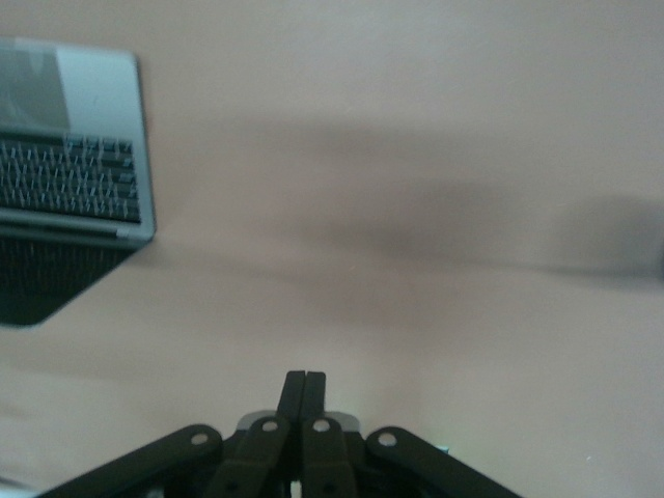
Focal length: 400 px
How far apart are pixel <508, 72> and the laptop located at <74, 176> in real space, point to point (mm)? Tell me briefly.
Answer: 506 mm
How far apart are pixel <249, 393> and pixel <324, 419> in real space, point to point (mm)? Tell me briefly.
Answer: 548 mm
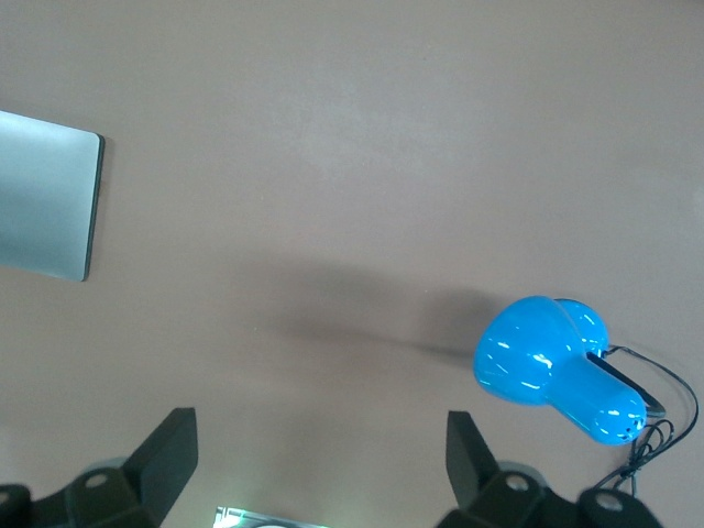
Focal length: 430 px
How far apart are the laptop located at <50, 198> and pixel <8, 188> in real space, point to point (mm)? Tell me briefly.
Answer: 59 mm
How far apart are pixel <226, 315> and pixel <550, 74> in real space, point to point (mm)? Tell me briefly.
Answer: 562 mm
